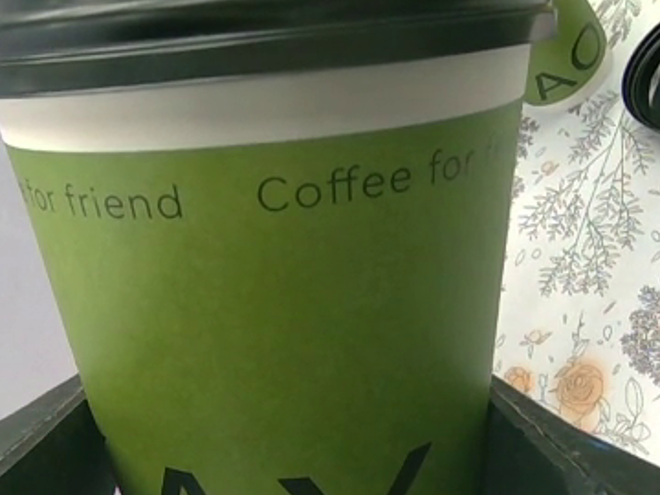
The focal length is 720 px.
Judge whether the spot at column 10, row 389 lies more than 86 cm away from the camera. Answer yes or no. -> no
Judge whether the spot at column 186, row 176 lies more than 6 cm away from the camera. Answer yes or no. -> yes
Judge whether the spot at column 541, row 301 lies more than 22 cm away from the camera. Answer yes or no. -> yes
